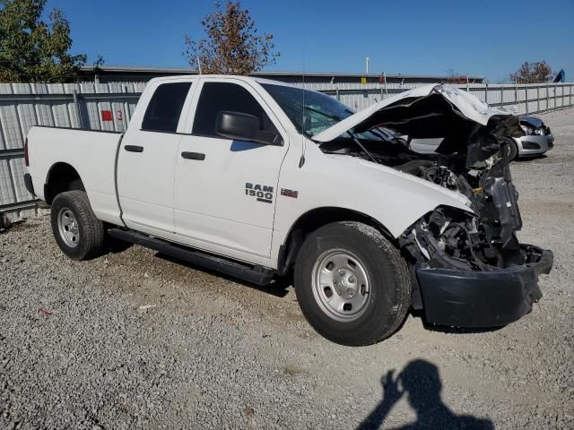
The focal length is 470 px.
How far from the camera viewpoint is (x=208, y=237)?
429cm

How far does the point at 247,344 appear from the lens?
12.3 feet

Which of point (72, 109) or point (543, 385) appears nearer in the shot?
point (543, 385)

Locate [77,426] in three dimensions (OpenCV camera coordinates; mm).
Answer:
(-1234, 1250, 2795)

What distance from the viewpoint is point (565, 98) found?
3150 centimetres

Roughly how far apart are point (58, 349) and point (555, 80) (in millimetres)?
44579

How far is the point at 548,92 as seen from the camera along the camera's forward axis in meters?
28.4

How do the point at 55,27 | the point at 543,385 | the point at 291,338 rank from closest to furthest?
the point at 543,385
the point at 291,338
the point at 55,27

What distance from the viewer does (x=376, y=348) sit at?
11.9 ft

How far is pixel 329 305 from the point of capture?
12.1 ft

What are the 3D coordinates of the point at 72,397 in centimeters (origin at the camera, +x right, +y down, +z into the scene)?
(-139, 118, 308)

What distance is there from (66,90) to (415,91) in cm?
705

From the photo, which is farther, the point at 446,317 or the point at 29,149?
the point at 29,149

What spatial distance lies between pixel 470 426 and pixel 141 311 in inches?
115

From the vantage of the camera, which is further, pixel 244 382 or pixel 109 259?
pixel 109 259

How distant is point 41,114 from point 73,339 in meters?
5.63

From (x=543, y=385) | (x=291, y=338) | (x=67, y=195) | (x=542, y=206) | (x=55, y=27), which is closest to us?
(x=543, y=385)

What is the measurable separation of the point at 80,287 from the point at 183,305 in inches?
50.9

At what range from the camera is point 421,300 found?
3.28m

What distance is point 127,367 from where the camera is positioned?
3.41 meters

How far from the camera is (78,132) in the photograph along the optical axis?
17.8 feet

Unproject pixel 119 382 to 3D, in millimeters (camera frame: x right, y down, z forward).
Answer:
(-1140, 1146, 3230)

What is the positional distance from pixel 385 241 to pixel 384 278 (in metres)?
0.26
